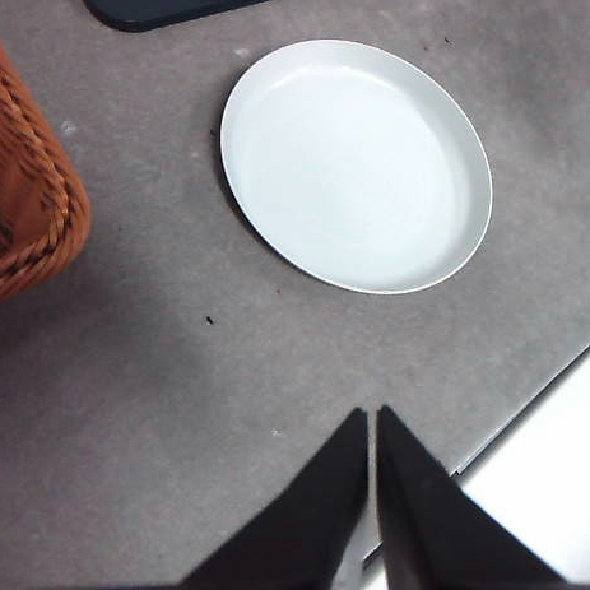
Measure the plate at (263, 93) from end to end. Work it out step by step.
Actual span ≈ 18.9 cm
Endpoints: (236, 83), (475, 250)
Span in the image = √((475 − 236)² + (250 − 83)²) = 292 px
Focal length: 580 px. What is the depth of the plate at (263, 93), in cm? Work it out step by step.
Distance = focal length × actual span ÷ span in the image = 580 × 18.9 ÷ 292 = 37.5 cm
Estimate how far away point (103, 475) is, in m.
0.280
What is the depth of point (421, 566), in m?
0.072
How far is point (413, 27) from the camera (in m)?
0.464
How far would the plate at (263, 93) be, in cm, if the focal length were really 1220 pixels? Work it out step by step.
Distance = focal length × actual span ÷ span in the image = 1220 × 18.9 ÷ 292 = 79.0 cm
